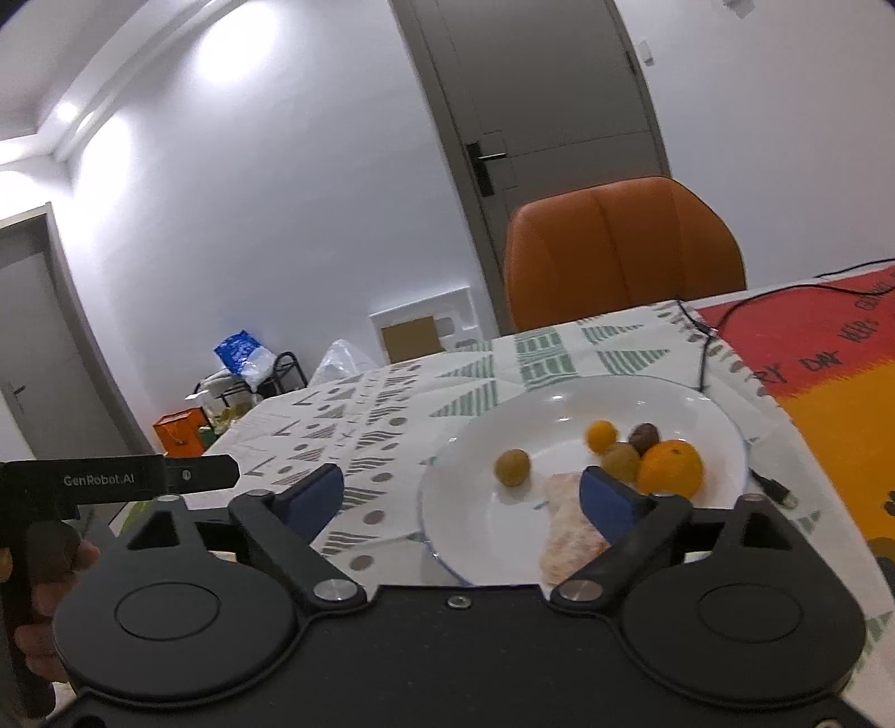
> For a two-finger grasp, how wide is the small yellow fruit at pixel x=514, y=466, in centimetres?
2.6 centimetres
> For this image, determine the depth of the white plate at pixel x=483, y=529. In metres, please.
0.256 metres
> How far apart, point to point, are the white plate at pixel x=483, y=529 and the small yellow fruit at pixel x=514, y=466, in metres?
0.051 metres
